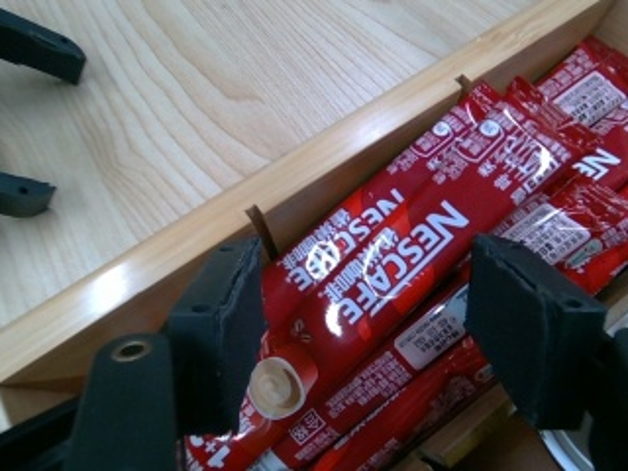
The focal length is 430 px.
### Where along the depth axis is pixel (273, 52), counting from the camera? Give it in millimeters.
Pixel (273, 52) appears at a camera distance of 227mm.

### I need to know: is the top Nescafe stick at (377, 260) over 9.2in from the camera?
no

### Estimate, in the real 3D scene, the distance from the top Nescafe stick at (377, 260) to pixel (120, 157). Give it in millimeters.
Taking depth into account, the top Nescafe stick at (377, 260) and pixel (120, 157) are 154mm apart.

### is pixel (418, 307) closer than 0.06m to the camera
no

